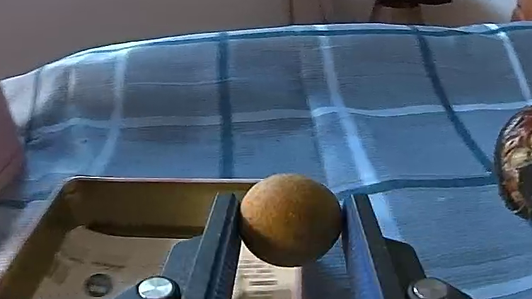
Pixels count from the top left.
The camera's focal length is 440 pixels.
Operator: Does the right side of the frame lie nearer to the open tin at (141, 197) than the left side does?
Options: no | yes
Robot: no
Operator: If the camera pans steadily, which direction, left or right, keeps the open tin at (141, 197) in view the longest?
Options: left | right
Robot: left
